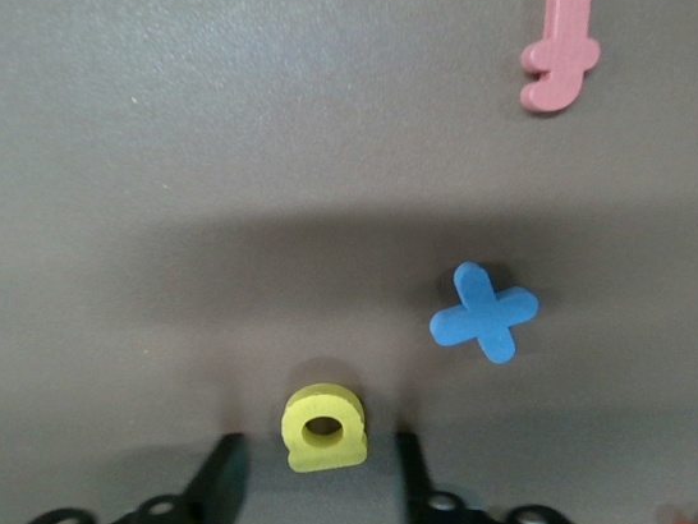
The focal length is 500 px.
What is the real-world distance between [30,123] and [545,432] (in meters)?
0.17

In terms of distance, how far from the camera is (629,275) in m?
0.14

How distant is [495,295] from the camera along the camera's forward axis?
136 millimetres

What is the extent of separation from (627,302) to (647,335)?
13 mm

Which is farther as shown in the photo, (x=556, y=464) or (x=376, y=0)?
(x=556, y=464)

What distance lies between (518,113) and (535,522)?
9.9 centimetres

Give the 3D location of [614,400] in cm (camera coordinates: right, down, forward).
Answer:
(8.2, 4.3, 15.1)

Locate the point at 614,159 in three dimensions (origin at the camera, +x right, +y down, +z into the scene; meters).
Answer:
(0.072, -0.028, 0.135)

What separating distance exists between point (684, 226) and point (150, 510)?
0.521 ft

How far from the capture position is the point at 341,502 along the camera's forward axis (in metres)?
0.16

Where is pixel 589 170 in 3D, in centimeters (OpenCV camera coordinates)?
(6.6, -2.5, 13.5)

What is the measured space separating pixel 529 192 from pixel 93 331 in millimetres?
129

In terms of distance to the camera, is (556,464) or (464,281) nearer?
(464,281)

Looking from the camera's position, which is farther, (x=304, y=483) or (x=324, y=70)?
(x=304, y=483)

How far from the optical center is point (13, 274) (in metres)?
0.14

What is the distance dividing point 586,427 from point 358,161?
0.11m

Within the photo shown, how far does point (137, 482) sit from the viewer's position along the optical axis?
0.15m

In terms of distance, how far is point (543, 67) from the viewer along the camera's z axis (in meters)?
0.12

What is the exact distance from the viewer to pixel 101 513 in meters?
0.16

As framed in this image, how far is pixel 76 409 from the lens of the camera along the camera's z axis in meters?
0.15

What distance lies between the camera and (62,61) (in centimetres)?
12.6
